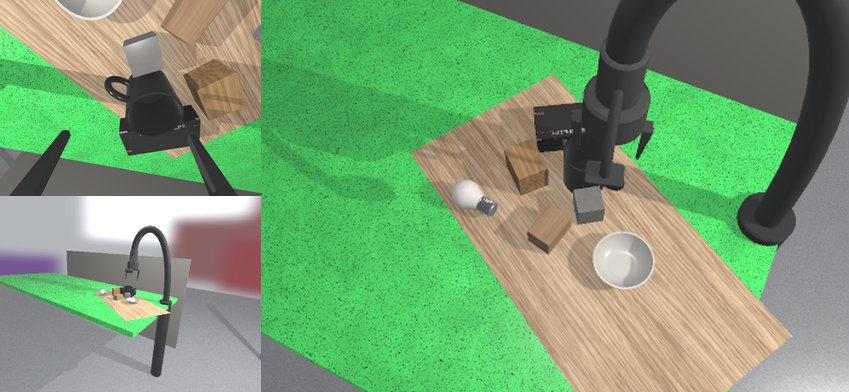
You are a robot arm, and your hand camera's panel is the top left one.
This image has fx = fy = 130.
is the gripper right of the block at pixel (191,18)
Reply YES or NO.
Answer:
NO
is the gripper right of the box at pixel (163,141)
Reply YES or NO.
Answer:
NO
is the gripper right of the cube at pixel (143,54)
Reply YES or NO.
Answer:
NO
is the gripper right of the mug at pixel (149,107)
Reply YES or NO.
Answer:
NO
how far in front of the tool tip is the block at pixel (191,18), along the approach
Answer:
Approx. 11.2 cm
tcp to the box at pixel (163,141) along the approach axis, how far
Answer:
Approx. 10.5 cm
